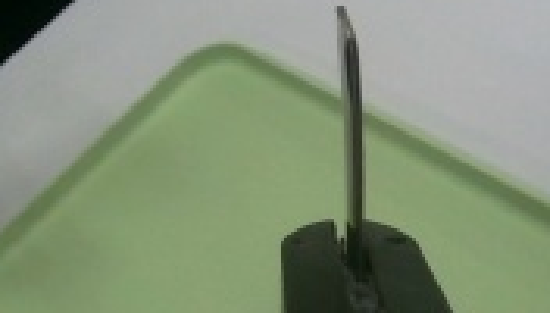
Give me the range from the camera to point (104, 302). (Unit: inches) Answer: It's roughly 14.1 in from the lens.
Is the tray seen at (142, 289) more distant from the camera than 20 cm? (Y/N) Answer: Y
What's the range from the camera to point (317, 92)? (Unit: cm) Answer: Close to 37.5 cm.
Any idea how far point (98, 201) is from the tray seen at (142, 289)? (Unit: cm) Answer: About 8.1 cm.
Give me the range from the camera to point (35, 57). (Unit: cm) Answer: About 55.6 cm.
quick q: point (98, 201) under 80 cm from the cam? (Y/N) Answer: Y
